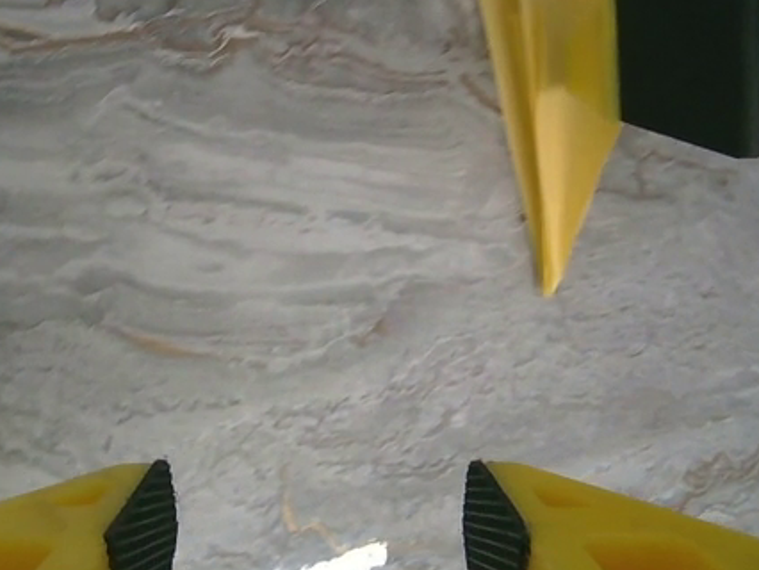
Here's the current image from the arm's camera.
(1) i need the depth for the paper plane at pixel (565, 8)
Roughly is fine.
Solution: 24 cm
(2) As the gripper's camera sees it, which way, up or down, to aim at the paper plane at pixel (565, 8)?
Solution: Up
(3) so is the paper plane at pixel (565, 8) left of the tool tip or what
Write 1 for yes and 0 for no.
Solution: 0
